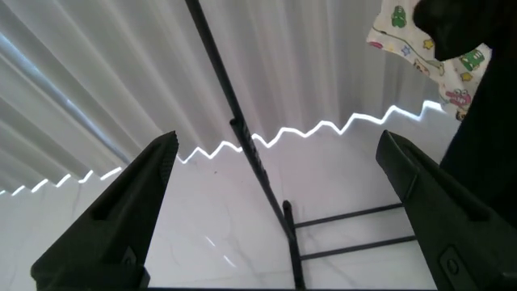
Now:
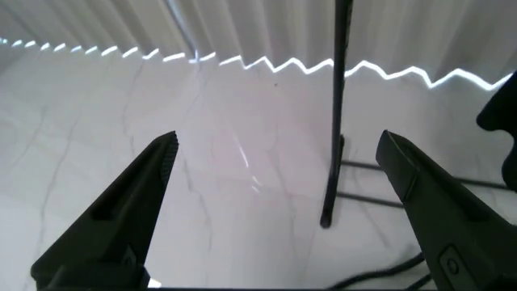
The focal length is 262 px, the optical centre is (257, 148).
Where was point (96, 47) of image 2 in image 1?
[24, 186]
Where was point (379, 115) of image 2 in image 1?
[310, 170]
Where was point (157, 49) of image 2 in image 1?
[92, 171]
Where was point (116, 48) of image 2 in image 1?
[47, 180]
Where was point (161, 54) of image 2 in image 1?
[96, 174]
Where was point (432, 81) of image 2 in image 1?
[340, 128]
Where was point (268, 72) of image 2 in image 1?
[205, 160]
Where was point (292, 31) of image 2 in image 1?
[214, 123]
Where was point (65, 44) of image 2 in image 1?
out of view
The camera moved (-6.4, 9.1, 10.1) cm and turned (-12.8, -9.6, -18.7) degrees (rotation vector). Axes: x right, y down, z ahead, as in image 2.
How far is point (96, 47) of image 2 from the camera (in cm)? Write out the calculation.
In image 1: (24, 186)
Lens distortion: too large to triangulate
Depth by eye ≈ 174.7 cm
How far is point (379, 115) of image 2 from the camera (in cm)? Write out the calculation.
In image 1: (310, 170)
Lens distortion: small
With the camera's turn undone = (310, 170) rotated by (12.8, 9.6, 18.7) degrees = (356, 136)
Shift in x = 356 − 379 = -23 px
Pixels from centre = 356 − 257 = 99 px
Depth = (focal length × move right − pixels from centre × move ahead) ÷ shift = (262 × (-6.4) − 99 × 10.1) ÷ (-23) = (-1676.8 − 999.9) ÷ (-23) = -2676.7 ÷ (-23) = 116.4 cm
